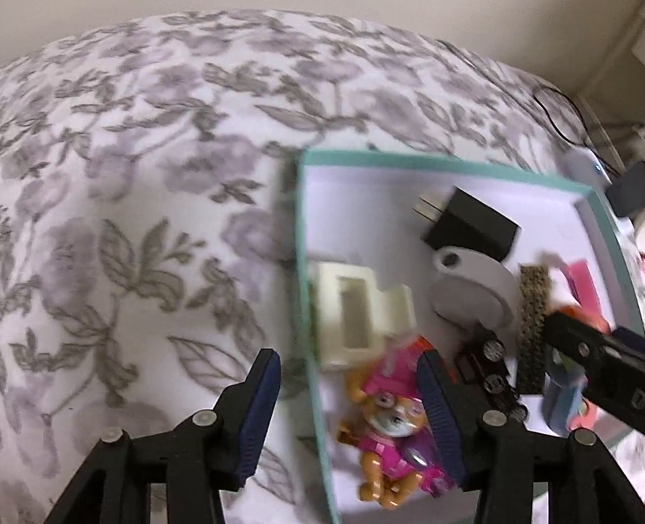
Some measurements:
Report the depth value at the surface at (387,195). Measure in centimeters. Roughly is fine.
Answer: I'd say 22 centimetres.
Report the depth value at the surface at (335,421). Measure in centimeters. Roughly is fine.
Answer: I'd say 15 centimetres.
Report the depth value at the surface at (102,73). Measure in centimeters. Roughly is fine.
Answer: I'd say 25 centimetres.
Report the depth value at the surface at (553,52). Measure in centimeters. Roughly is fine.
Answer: I'd say 35 centimetres.
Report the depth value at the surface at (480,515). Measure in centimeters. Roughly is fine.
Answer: I'd say 4 centimetres.
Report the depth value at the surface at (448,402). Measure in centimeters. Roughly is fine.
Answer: I'd say 8 centimetres.
